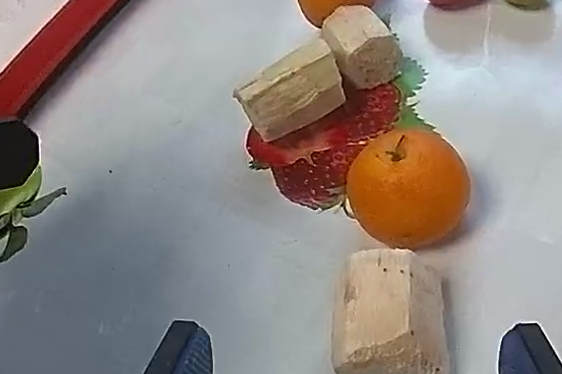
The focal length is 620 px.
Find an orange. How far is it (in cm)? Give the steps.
Position in the image: (411, 176)
Edge pixels: (366, 146), (451, 231)
Size in the image = √((451 − 366)² + (231 − 146)²) = 120 px
True size ≈ 3.4 cm
Depth = focal length × true size / size in the image = 620 × 3.4 / 120 = 17.6 cm
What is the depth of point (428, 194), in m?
0.17
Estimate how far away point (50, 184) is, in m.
0.24
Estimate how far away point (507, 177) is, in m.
0.19
